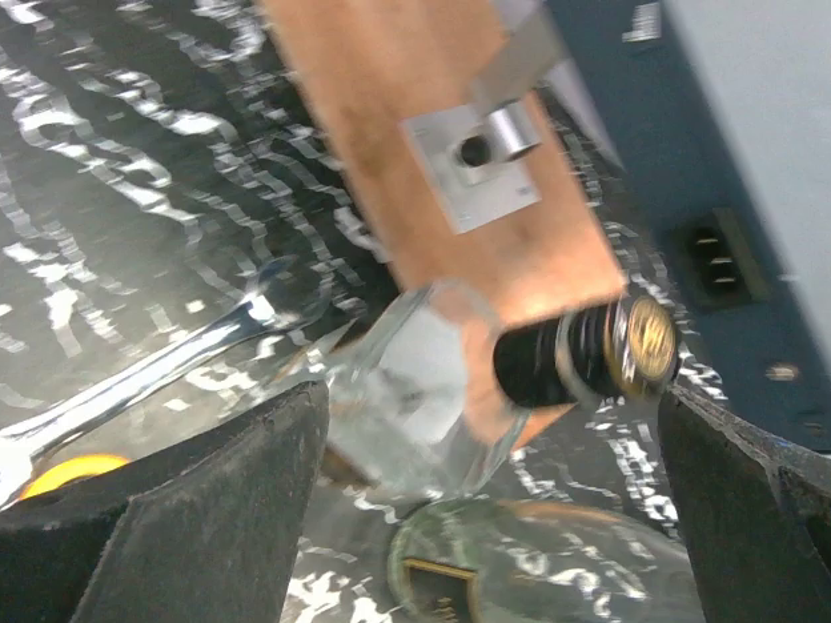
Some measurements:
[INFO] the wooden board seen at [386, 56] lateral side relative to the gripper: left
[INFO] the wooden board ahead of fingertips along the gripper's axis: 37.5 cm
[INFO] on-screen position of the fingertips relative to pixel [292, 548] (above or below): above
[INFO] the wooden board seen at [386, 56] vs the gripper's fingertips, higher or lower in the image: higher
